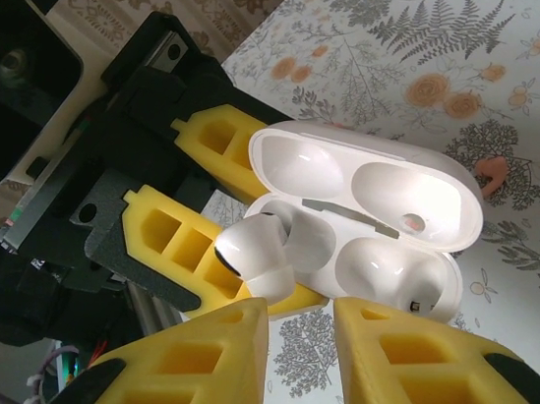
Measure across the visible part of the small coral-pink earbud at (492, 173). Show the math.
Physical size ≈ 2.3 cm
Edge pixels: (488, 158), (497, 188)
Size in pixels = √((497 − 488)² + (188 − 158)²) = 31 px
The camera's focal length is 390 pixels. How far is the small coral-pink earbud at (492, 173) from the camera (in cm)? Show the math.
Distance from the camera = focal length × physical size / size in pixels = 390 × 2.3 / 31 = 28.9 cm
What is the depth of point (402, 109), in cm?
36.4
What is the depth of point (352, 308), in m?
0.08
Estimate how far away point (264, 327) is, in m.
0.08
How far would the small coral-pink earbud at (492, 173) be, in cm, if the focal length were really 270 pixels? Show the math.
Distance from the camera = focal length × physical size / size in pixels = 270 × 2.3 / 31 = 20.0 cm
